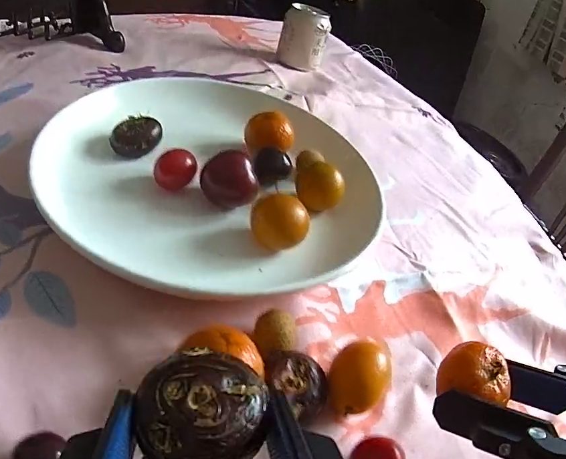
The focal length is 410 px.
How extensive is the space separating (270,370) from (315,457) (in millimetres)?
117

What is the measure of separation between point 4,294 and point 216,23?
2.008ft

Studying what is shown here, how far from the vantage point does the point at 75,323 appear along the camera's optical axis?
197 millimetres

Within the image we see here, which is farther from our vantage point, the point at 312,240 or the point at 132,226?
the point at 312,240

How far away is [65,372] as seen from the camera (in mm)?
175

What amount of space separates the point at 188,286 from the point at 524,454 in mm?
165

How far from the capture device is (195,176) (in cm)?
30.4

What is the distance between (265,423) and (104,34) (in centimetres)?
55.3

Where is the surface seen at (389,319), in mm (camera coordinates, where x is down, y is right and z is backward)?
(58, 73, -266)

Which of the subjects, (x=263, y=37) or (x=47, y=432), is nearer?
(x=47, y=432)

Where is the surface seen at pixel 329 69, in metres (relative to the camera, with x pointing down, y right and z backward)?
(-0.243, 0.078, -0.591)

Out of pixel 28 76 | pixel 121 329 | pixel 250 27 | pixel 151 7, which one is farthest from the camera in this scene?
pixel 151 7

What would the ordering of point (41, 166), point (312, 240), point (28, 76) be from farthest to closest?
point (28, 76)
point (312, 240)
point (41, 166)

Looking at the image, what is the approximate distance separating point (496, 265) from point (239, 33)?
528 millimetres

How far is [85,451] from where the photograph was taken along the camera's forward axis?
0.072 m

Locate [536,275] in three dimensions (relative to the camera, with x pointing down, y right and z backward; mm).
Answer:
(34, 259, -357)

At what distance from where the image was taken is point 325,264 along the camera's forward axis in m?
0.262

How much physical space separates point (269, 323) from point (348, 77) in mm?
476

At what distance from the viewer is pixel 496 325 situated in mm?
290

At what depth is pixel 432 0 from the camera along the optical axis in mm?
1433

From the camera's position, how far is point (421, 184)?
40.3cm

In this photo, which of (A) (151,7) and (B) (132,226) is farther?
(A) (151,7)

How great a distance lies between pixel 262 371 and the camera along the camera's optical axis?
7.22 inches
